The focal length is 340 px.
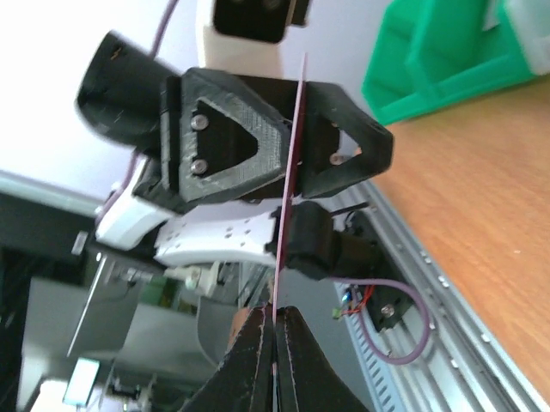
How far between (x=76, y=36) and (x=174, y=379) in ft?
10.778

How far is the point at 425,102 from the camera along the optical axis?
415 mm

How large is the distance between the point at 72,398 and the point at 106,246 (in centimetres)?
313.0

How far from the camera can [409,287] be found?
38.6 cm

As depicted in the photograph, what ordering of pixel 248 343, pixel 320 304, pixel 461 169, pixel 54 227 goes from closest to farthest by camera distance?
pixel 248 343 < pixel 461 169 < pixel 320 304 < pixel 54 227

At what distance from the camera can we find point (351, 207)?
1.869 ft

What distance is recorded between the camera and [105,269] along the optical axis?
0.815 meters

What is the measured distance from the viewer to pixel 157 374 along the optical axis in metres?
3.103

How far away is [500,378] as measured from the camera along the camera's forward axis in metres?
0.274

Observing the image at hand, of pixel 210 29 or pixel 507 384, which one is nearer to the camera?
pixel 210 29

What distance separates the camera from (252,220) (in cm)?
45.1

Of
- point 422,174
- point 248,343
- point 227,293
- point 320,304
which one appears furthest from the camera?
point 227,293

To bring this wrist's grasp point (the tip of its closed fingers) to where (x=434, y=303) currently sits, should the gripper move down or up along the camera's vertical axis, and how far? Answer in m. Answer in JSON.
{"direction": "down", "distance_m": 0.073}

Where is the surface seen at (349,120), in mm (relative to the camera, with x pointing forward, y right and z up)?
(151, 34, 37)

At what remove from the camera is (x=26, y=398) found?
304.8 centimetres

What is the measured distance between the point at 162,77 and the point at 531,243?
322 mm

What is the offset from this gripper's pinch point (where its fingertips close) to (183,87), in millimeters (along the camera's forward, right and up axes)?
(62, -42, 88)

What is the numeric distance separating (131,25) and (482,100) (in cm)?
55.0

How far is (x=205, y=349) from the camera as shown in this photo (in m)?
0.939

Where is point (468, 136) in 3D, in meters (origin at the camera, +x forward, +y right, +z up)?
(0.384, 0.225, 0.076)

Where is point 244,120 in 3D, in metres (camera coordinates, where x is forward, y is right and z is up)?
(0.126, -0.010, 0.031)

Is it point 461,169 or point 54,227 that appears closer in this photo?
point 461,169

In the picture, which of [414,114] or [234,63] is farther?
[414,114]

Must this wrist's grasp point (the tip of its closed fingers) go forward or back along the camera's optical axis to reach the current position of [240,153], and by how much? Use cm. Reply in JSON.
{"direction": "forward", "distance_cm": 7.5}

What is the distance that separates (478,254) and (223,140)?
0.945 ft

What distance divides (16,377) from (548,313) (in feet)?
15.379

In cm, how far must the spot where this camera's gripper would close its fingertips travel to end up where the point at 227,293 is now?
134.4
